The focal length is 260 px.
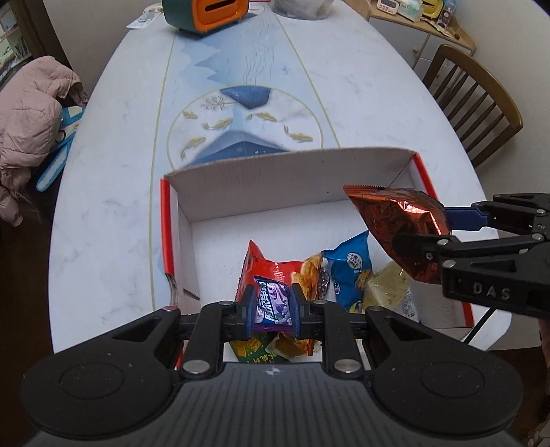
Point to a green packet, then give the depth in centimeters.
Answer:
(254,350), 25.4 centimeters

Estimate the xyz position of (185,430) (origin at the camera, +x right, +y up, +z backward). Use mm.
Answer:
(-18, -40, -38)

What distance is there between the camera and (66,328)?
0.842ft

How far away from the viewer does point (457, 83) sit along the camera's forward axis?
2.375 ft

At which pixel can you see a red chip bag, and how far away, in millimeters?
[275, 268], 236 millimeters

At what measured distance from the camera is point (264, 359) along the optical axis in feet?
0.832

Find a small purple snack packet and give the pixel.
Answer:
[273,304]

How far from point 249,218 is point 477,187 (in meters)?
0.443

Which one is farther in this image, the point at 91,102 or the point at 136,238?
the point at 91,102

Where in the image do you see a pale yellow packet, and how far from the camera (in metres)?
[388,285], 0.240 metres

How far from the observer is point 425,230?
6.21 inches

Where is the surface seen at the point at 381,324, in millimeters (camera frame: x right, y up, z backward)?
(39, -34, -82)

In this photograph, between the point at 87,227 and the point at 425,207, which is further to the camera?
the point at 87,227

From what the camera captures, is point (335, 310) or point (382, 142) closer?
point (335, 310)

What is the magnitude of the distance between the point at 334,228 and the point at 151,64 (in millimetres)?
538

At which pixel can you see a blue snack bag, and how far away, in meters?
(350,268), 0.276 meters

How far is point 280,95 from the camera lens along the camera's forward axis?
424mm

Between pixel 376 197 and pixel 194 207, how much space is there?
0.663ft

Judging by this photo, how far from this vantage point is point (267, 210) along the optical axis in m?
0.335

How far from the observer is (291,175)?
0.893ft

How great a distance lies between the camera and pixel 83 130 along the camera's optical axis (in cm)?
38.0

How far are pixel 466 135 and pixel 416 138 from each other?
0.732 m

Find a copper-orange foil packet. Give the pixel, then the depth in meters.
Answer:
[395, 220], 0.172 meters
